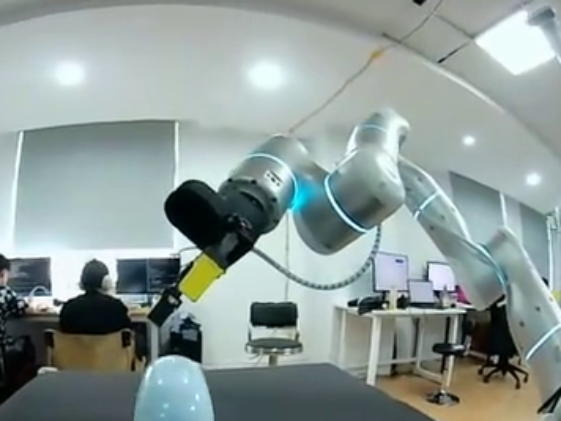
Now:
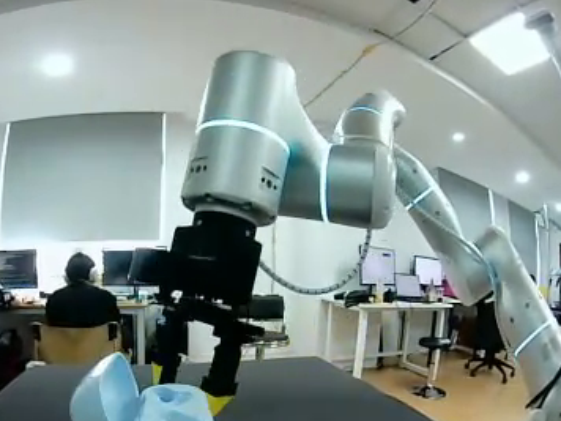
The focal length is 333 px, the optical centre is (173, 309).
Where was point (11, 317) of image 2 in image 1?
[25, 324]
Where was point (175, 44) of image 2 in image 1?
[185, 52]
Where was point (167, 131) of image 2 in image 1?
[180, 139]
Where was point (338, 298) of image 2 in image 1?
[351, 305]
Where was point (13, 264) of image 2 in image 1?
[27, 271]
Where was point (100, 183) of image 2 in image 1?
[113, 191]
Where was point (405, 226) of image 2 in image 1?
[415, 231]
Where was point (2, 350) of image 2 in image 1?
[15, 357]
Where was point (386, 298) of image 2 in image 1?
[400, 305]
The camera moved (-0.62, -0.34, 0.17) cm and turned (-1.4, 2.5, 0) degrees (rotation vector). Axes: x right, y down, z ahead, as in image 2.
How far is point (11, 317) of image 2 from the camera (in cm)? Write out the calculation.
Same point in image 1: (25, 324)
Lens distortion: too large to triangulate
Depth ~ 226.3 cm
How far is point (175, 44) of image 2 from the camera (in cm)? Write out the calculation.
Same point in image 1: (185, 52)
Lens distortion: too large to triangulate
Depth ~ 172.9 cm
